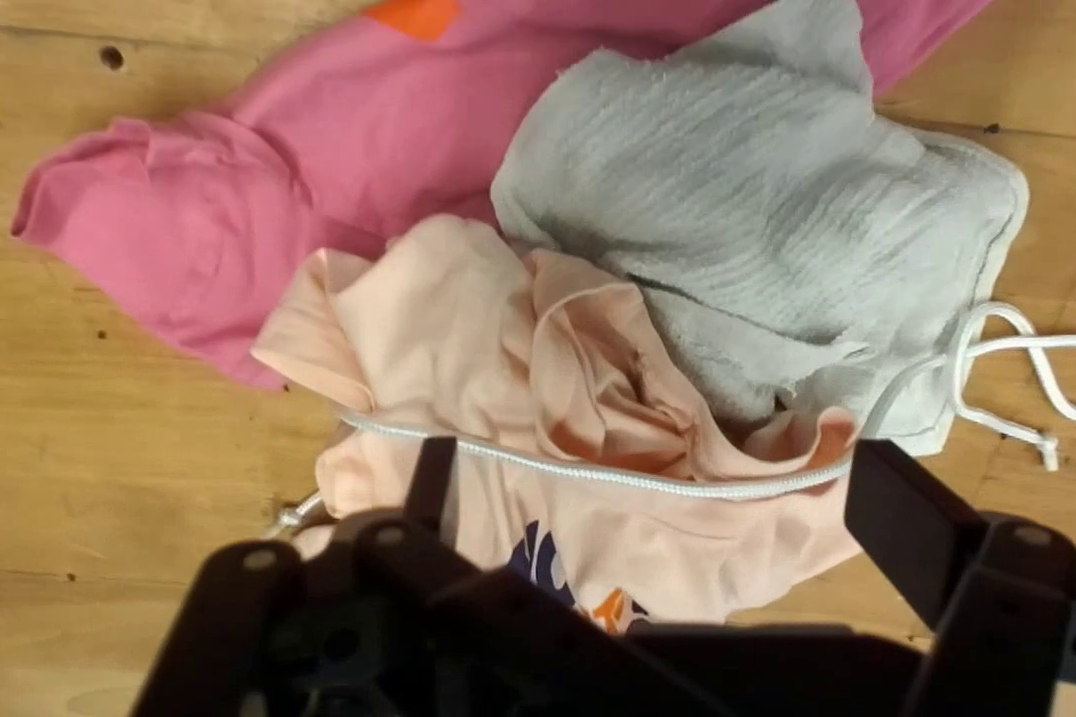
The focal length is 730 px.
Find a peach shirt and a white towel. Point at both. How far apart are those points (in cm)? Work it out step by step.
Peach shirt: at (465, 319), depth: about 27.6 cm
White towel: at (734, 190), depth: about 27.6 cm
Difference in the image plane: about 11.3 cm
Depth difference = 27.6 - 27.6 = 0.0 cm
Distance = sqrt(difference in the image plane^2 + depth difference^2) = sqrt(11.3^2 + 0.0^2) = 11.3 cm
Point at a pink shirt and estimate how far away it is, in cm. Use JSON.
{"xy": [196, 220], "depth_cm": 33.7}
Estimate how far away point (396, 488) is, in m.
0.35
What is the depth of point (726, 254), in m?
0.28
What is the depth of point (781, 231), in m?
0.28
